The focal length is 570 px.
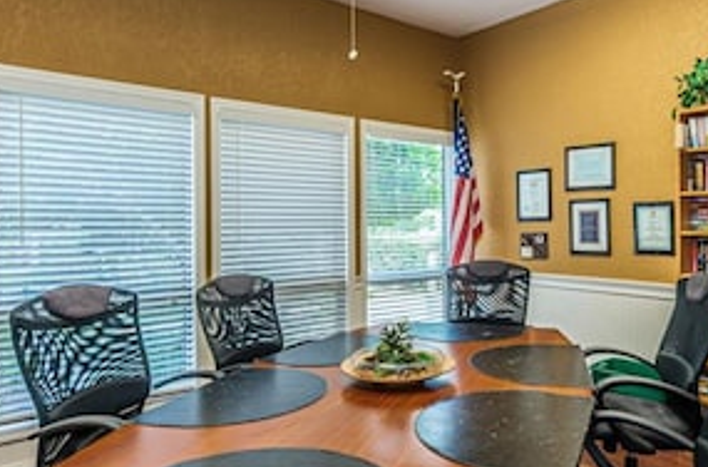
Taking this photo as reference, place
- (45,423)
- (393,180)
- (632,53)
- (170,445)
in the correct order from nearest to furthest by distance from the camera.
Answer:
(170,445), (45,423), (632,53), (393,180)

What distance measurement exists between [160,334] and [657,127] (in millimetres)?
3272

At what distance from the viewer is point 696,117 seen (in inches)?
121

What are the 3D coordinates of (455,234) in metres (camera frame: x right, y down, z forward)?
(0.86, 0.01, 4.53)

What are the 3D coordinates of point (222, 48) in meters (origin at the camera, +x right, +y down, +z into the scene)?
(-0.77, -1.14, 3.67)

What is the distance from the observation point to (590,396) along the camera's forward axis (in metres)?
1.80

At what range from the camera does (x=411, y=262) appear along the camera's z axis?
4.57m

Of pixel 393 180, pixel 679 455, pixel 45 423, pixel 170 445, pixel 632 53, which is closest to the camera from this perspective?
pixel 170 445

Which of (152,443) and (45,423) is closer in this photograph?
(152,443)

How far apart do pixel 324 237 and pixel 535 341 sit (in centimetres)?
187

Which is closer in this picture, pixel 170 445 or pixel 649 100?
pixel 170 445

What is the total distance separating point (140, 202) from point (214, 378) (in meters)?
1.49

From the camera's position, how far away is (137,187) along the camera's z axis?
3.41m

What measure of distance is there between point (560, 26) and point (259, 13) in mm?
2110

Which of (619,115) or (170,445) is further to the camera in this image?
(619,115)

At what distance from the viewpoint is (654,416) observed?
2219 mm

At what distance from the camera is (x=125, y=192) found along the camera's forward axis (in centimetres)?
338

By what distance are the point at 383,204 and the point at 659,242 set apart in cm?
198

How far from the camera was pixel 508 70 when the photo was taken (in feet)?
14.6

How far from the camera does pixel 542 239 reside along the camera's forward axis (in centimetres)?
422

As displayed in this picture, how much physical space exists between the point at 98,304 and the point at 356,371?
3.52 feet

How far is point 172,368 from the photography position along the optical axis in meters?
3.52

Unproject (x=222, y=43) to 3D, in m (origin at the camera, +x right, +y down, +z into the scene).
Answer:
(-0.77, -1.17, 3.67)
